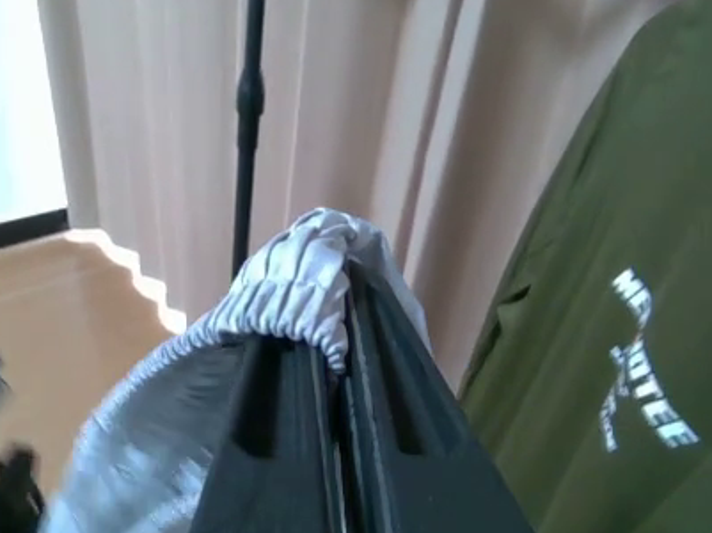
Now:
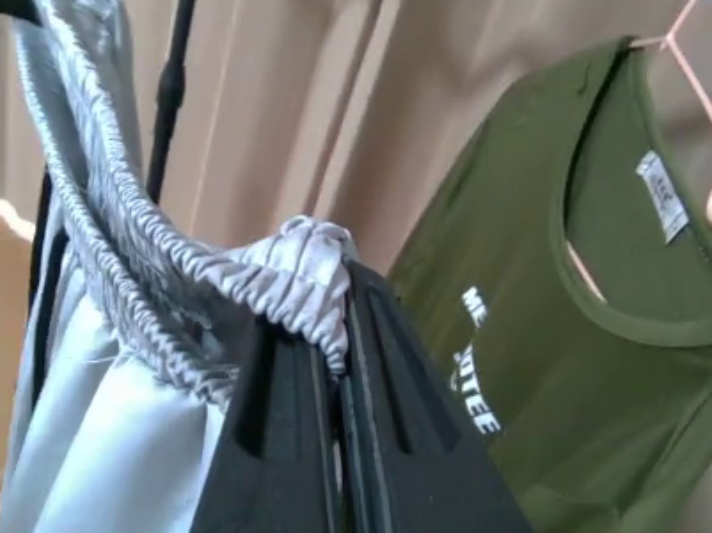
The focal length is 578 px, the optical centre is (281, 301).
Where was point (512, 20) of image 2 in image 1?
out of view
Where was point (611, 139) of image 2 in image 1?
out of view
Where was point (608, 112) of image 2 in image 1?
out of view
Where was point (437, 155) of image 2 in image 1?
[555, 121]
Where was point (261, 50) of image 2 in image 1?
[341, 38]
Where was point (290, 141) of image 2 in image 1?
[381, 131]
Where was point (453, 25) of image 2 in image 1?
out of view
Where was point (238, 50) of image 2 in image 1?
[315, 43]
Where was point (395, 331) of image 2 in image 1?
on the gripper
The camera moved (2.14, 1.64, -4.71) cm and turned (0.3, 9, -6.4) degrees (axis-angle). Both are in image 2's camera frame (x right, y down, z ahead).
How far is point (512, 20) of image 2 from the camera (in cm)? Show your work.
Match in image 1: out of view, so can't triangulate
Estimated depth ≈ 54.3 cm
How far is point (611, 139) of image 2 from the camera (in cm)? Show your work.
Match in image 1: out of view, so can't triangulate
Estimated depth ≈ 38.6 cm
